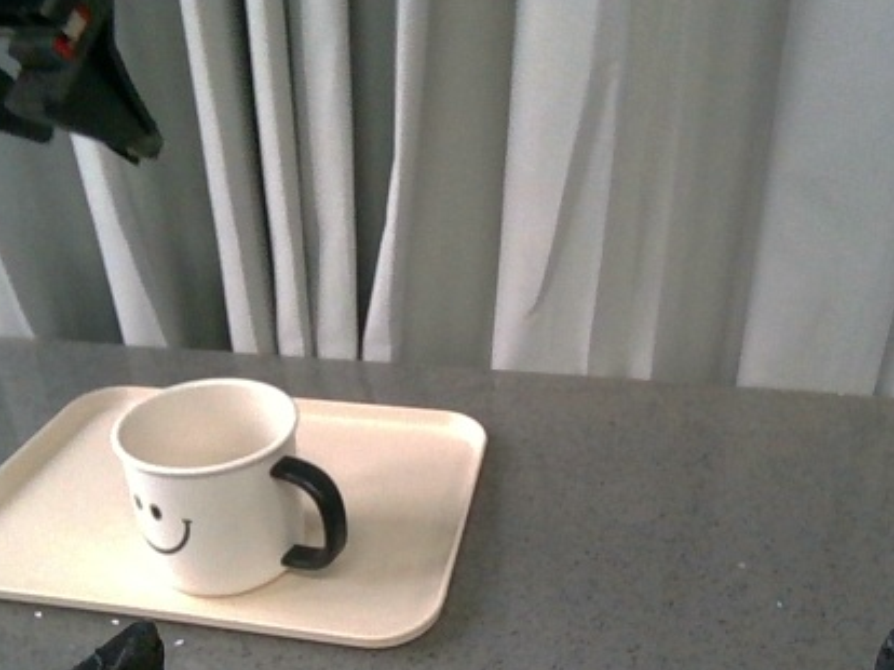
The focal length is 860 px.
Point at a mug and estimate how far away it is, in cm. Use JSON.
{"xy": [217, 478], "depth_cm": 41.9}
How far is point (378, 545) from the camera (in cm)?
50.1
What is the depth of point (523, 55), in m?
0.548
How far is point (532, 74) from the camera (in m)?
0.548
